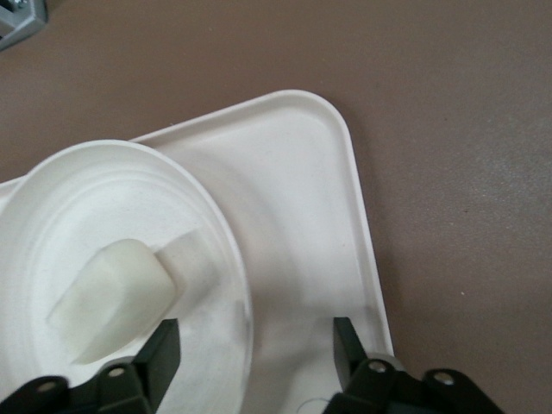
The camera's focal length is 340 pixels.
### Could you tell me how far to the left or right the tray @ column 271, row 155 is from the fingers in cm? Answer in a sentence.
Taken left-right from the claw, the tray @ column 271, row 155 is located 0.7cm right.

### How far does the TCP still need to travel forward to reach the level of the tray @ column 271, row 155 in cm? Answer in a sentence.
The tray @ column 271, row 155 lies ahead of the gripper tips, along the gripper axis, by 2.6cm.

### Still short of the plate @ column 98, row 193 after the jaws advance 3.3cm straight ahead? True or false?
True

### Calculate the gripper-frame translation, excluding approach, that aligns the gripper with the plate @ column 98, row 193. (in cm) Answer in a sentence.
The gripper is lined up with the plate @ column 98, row 193 once it moves 9.9cm left and 6.4cm up.

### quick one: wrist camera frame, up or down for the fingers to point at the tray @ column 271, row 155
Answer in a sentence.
From the wrist cam's viewpoint, getting the tool on the tray @ column 271, row 155 means going up.

